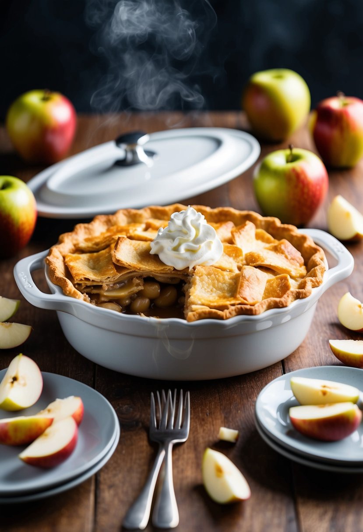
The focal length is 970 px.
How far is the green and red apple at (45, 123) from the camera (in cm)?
112.9
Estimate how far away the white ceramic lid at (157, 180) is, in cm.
99.6
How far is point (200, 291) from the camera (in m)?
0.815
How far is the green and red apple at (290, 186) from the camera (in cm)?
98.1
